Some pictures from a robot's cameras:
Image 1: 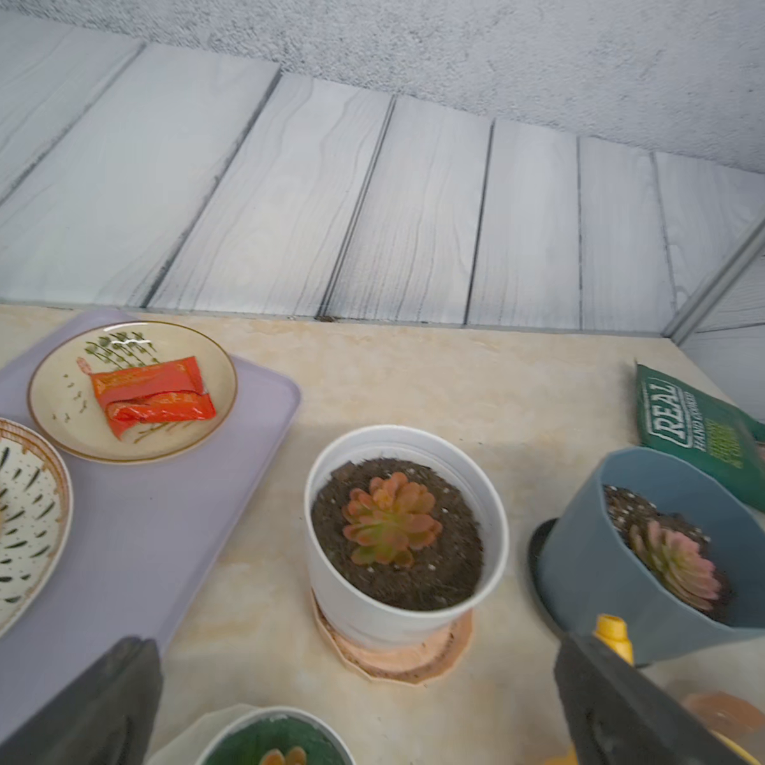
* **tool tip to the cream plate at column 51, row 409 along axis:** 10.8 inches.
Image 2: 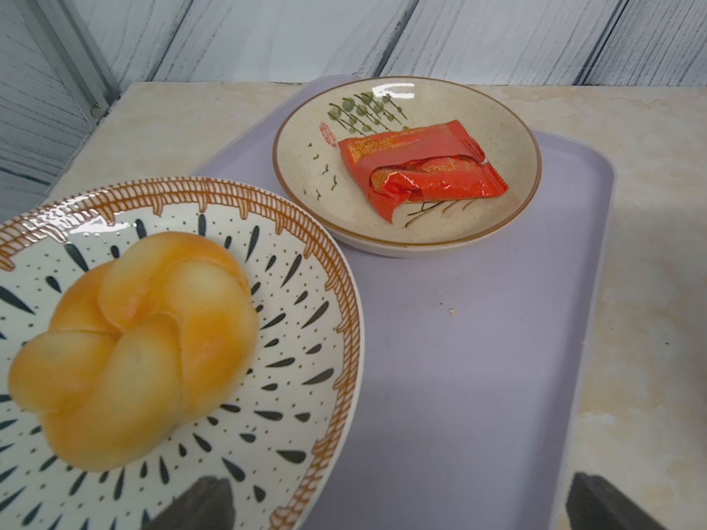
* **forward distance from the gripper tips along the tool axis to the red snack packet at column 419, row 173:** 7.1 inches.
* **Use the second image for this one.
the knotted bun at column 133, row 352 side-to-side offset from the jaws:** Left: 4.0 inches.
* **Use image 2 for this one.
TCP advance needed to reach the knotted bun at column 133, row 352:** 2.1 inches.
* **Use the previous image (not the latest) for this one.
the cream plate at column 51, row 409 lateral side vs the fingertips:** Left.
